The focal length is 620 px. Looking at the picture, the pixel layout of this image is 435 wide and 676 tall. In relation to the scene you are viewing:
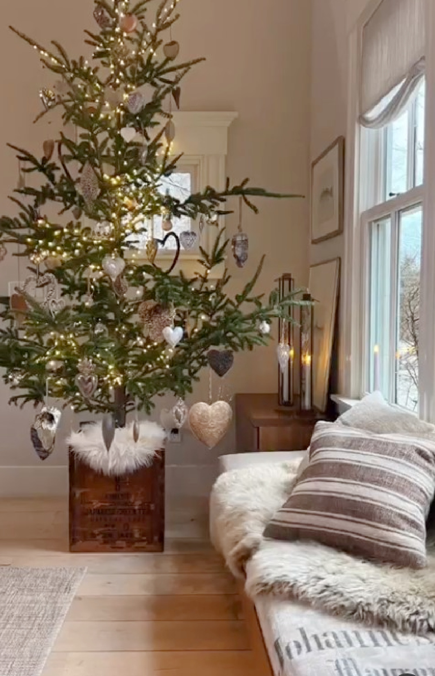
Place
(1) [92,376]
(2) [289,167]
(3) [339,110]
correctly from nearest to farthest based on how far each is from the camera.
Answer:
(1) [92,376]
(3) [339,110]
(2) [289,167]

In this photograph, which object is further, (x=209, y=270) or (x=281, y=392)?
(x=281, y=392)

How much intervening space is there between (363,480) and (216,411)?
0.99 meters

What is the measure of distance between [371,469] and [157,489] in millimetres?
1233

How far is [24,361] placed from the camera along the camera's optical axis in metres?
2.47

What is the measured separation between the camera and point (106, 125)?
245cm

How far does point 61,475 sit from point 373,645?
2.60 metres

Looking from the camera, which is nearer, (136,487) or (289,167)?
(136,487)

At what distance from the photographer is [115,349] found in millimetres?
2516

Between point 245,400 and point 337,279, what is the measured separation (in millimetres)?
864

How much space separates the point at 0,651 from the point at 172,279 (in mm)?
1449

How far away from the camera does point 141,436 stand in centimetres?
269

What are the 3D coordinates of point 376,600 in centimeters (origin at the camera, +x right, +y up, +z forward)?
(35, -57, 135)

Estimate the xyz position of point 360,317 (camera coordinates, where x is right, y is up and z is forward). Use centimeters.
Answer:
(65, 9, 278)

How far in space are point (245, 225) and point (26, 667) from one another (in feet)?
8.13

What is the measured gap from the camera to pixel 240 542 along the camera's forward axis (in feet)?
5.72

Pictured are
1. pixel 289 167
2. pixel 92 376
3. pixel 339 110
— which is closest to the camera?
pixel 92 376

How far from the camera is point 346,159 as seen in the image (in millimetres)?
2848

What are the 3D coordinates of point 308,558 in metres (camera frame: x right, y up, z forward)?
(0.23, -0.55, 1.55)

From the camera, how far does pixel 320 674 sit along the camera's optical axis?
1.15 metres

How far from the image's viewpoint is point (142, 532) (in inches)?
105

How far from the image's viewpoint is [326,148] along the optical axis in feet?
10.4

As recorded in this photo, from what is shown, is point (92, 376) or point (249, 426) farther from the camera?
point (249, 426)
